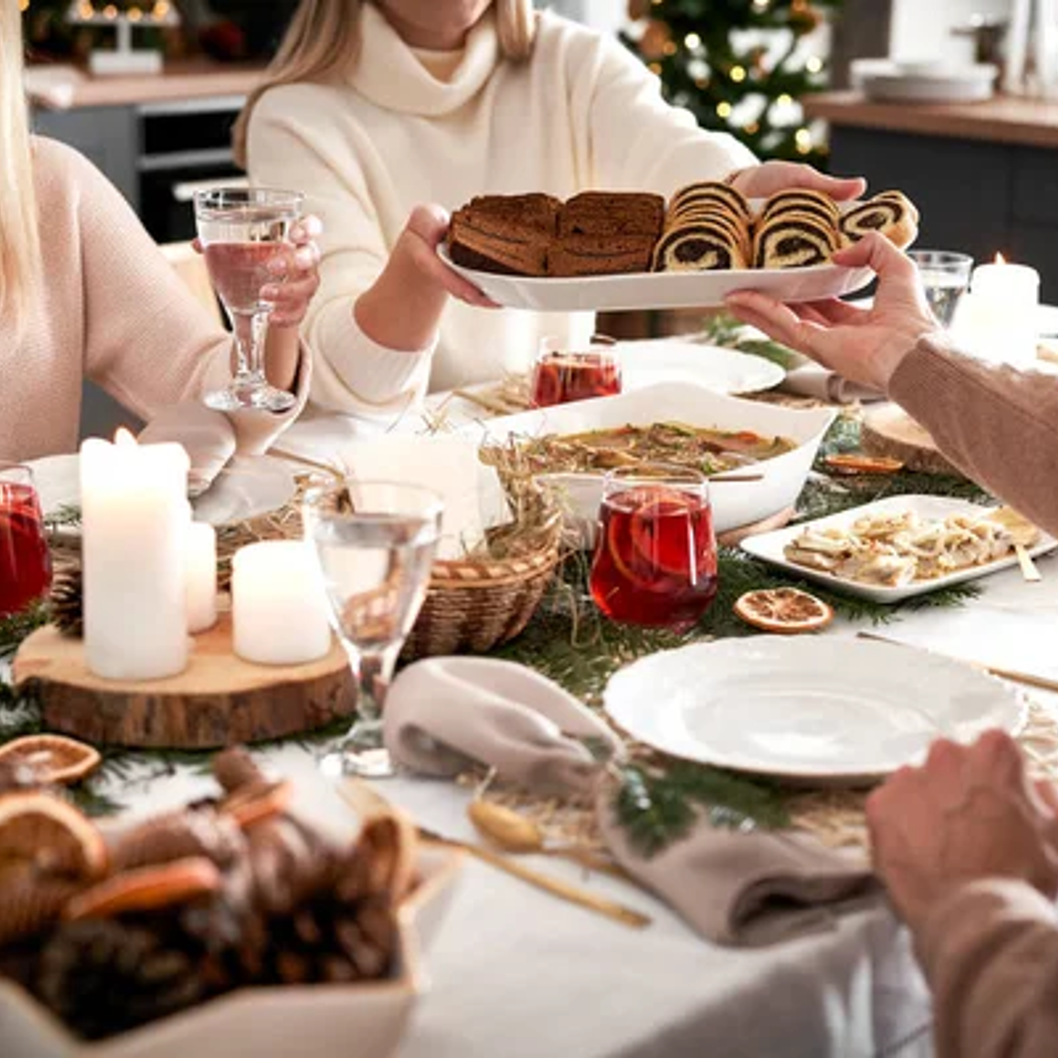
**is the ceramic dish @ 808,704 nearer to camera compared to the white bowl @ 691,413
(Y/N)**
Y.

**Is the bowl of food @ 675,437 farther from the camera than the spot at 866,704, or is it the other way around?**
The bowl of food @ 675,437.

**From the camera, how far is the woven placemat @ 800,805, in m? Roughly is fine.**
1.83 m.

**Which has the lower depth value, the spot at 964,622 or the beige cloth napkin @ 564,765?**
The beige cloth napkin @ 564,765.

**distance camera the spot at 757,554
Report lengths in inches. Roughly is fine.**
87 in.

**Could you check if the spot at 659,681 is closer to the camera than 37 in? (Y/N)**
N.

